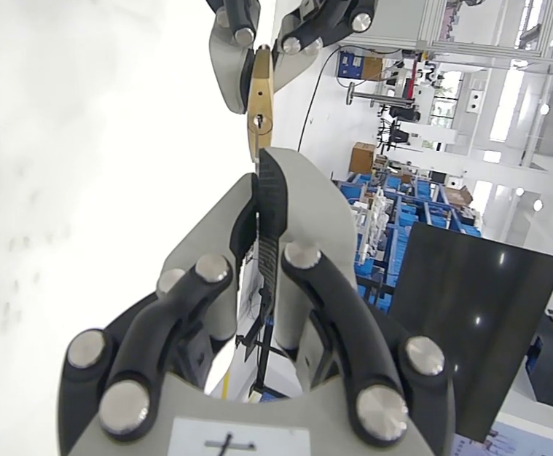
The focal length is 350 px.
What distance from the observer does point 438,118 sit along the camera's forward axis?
6.143 m

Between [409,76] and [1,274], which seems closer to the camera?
[1,274]

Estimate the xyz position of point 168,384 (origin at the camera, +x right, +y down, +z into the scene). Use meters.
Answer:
(-0.020, 0.029, 0.067)

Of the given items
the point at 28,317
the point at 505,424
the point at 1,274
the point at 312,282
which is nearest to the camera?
the point at 312,282

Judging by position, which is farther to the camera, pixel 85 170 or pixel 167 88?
pixel 167 88

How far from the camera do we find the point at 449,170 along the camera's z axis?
5835mm

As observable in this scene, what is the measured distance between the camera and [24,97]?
18.1cm

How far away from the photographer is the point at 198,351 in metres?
0.084

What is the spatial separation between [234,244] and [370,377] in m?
0.049

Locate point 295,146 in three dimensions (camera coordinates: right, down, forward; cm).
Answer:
(19.6, -71.0, 306.4)

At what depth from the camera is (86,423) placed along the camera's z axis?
0.211ft

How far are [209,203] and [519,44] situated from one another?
341.0 cm

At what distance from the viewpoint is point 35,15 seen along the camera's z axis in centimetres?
16.9

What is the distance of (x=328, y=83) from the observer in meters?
3.444

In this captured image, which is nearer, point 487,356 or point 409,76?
point 487,356

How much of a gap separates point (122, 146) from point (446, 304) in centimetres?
222.8

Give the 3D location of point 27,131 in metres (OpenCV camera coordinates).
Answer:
(-0.150, -0.057, 0.190)

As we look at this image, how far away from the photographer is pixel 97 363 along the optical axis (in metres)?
0.070

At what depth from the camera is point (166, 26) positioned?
0.874 feet

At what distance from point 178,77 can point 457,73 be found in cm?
685.9

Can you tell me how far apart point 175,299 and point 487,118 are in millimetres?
7063

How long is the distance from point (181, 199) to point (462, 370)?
2340 millimetres

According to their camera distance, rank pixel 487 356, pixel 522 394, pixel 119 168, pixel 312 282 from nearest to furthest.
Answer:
pixel 312 282 < pixel 119 168 < pixel 487 356 < pixel 522 394
